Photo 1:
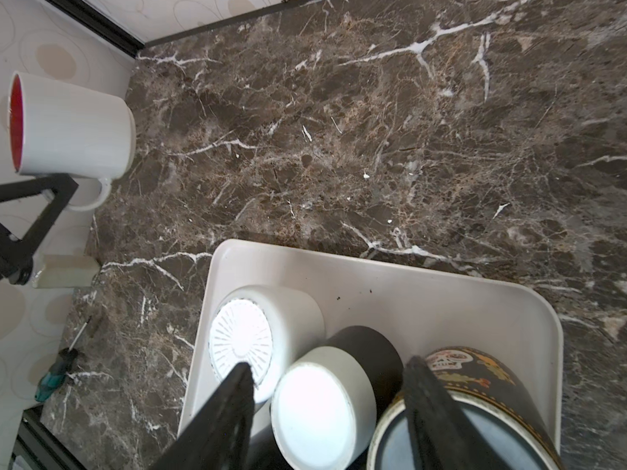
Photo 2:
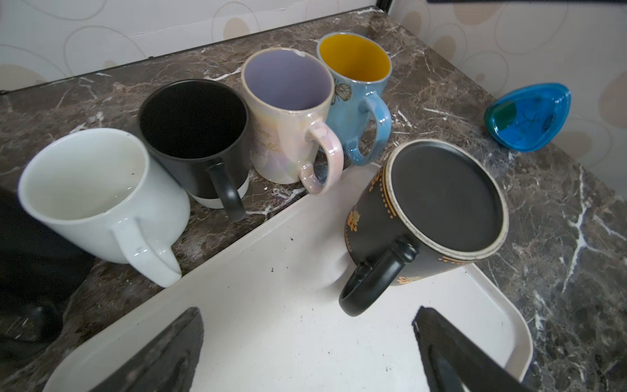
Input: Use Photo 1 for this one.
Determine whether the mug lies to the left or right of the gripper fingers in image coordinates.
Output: left
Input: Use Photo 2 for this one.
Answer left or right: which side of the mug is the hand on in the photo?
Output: left
